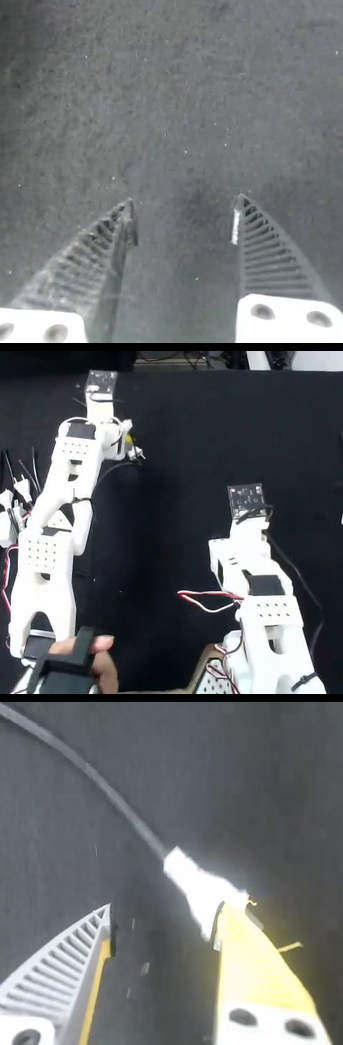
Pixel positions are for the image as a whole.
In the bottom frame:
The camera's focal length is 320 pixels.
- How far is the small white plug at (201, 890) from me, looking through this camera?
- About 15.6 cm.
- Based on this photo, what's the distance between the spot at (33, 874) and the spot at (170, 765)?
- About 8.5 cm.
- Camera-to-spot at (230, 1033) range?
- About 7.3 cm.
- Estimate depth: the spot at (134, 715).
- About 16.1 cm.
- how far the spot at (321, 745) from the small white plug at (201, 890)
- About 9.5 cm.
